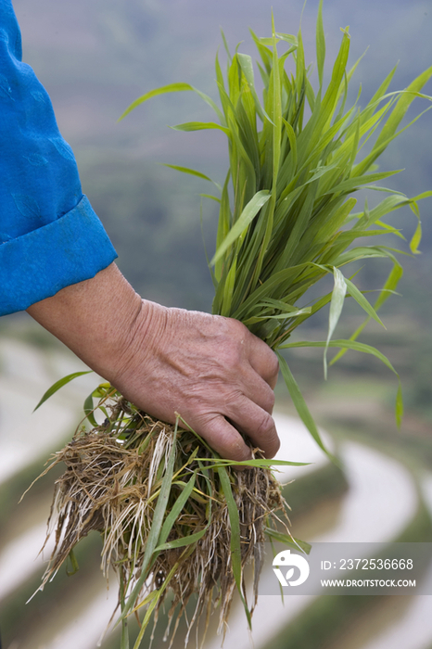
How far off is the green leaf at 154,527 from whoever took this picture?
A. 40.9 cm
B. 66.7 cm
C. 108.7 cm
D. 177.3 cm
A
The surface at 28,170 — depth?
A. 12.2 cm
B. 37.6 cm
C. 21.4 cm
B
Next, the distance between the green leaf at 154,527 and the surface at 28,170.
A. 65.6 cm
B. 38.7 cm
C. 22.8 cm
C
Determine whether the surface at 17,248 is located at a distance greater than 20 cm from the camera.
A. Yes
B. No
A
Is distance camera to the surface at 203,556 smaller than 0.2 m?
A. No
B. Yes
A
